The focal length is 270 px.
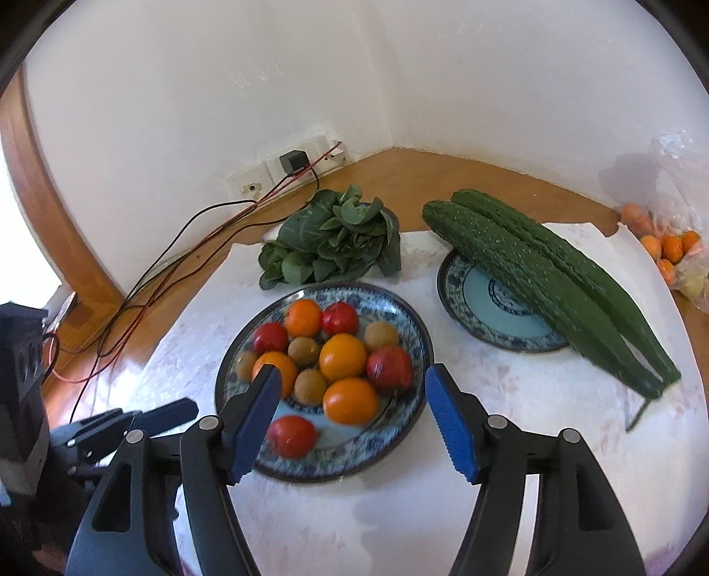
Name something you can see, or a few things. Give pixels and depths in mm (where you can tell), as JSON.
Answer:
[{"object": "clear bag", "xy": [673, 248]}, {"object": "patterned plate", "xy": [423, 355], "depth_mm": 181}, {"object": "wooden tabletop", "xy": [412, 177], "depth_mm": 458}, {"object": "smaller blue plate", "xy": [470, 306], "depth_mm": 213}]

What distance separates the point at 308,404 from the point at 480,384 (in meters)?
0.120

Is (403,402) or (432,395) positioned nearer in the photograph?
(432,395)

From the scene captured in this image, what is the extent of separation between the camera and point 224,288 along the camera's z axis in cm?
34.3

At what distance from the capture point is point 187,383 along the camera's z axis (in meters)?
0.236

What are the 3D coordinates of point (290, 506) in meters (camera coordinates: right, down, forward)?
(-0.042, 0.137, 0.137)

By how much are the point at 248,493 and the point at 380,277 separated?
0.749 ft

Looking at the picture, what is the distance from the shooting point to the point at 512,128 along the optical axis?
34.3cm

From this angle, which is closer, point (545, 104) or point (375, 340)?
point (375, 340)

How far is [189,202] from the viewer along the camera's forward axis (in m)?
0.459

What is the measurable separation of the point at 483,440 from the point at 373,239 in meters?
0.223

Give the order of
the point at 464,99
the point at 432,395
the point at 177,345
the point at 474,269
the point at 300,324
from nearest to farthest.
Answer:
the point at 432,395 → the point at 300,324 → the point at 474,269 → the point at 177,345 → the point at 464,99

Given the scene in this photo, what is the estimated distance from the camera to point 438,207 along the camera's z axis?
0.251 m

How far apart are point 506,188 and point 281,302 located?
0.371 meters

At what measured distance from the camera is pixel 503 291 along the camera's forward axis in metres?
0.214

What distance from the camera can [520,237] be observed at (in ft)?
0.675

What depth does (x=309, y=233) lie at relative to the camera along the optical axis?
25.6 centimetres

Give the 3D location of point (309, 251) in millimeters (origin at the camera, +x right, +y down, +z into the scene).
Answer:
(-46, -47, 273)
